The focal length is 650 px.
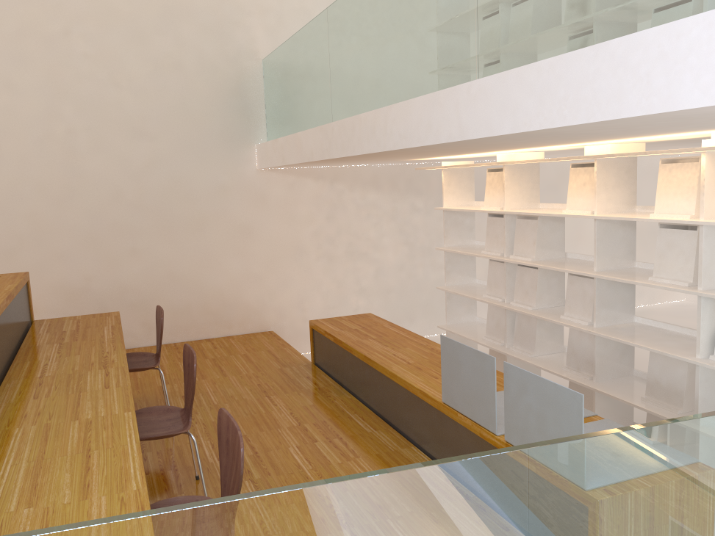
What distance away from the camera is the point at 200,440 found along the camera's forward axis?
12.0ft

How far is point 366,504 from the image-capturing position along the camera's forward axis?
56.6 inches

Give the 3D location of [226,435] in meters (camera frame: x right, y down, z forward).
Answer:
(-0.41, 0.53, 2.06)

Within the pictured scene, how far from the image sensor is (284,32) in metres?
6.02

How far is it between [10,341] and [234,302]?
292 centimetres

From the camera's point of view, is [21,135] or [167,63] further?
[167,63]

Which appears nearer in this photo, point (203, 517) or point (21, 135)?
point (203, 517)

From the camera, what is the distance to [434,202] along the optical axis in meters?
6.79

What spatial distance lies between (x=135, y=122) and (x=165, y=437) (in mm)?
3712

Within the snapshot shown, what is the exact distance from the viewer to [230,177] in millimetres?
5986

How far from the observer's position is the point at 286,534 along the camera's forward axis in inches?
54.8

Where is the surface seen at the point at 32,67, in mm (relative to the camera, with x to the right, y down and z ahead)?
(-2657, -1638, 5301)

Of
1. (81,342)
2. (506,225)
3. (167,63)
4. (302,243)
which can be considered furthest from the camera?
(302,243)

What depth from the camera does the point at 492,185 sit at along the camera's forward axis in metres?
4.74

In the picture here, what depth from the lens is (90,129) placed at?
18.1 feet

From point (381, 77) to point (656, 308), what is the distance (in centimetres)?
567

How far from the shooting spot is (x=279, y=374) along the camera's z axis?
15.9 ft

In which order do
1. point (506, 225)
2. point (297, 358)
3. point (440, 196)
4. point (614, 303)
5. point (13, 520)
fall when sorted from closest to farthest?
point (13, 520) → point (614, 303) → point (506, 225) → point (297, 358) → point (440, 196)

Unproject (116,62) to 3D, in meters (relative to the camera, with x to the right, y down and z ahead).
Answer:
(-2.05, -1.75, 5.53)

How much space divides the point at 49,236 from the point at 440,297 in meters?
3.82

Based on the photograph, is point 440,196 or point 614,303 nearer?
point 614,303

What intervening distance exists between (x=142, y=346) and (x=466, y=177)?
10.6ft

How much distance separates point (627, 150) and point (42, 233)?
4550mm
